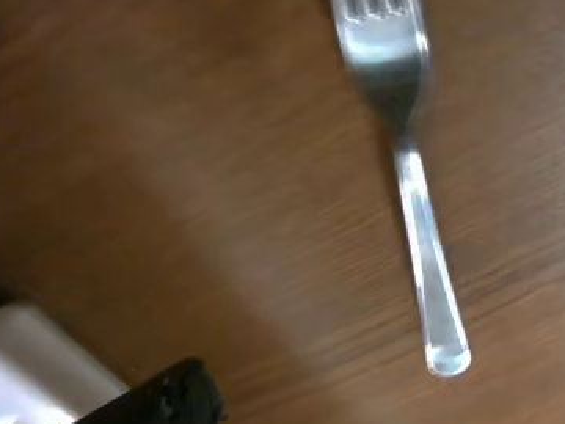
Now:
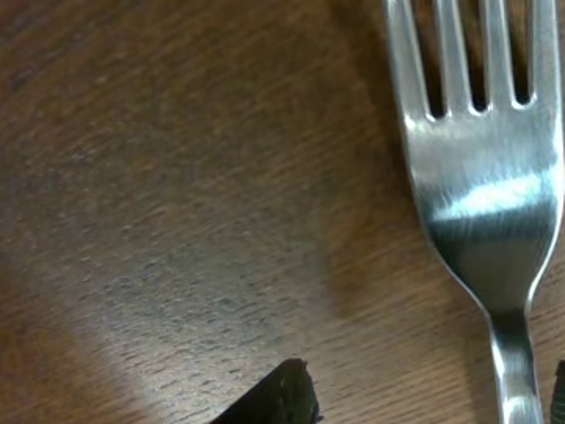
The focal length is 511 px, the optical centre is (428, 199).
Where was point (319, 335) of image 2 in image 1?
[316, 162]
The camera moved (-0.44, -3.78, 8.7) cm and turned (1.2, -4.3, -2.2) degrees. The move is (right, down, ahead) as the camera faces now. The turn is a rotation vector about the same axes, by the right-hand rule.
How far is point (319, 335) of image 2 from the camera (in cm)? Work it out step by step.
Match in image 1: (316, 162)
Lens distortion: small
Without the rotation = (316, 162) rotated by (-1.2, 4.3, 2.2) degrees = (357, 170)
Shift in y = 170 − 335 = -165 px
Pixels from centre = 170 − 199 = -29 px
Depth = (focal length × move down − pixels from centre × move ahead) / shift = (511 × (-3.78) − (-29) × 8.7) / (-165) = (-1931.58 − (-252.3)) / (-165) = -1679.28 / (-165) = 10.2 cm
